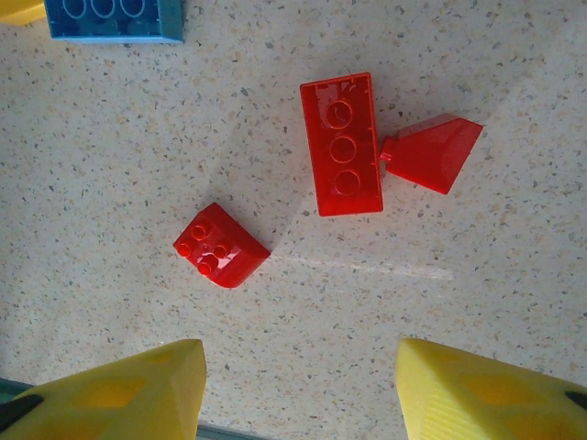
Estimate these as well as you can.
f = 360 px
If the long brick located at (341,144) were turned to face the small brick located at (220,245), would it be facing to the right or left in the photo? Left
Going from the bottom of the image toward the top, which do you get to later: the long brick located at (341,144) or the small brick located at (220,245)? The long brick
Reading the scene right to left like a line of text, which comes first, the long brick located at (341,144) or the small brick located at (220,245)? The long brick
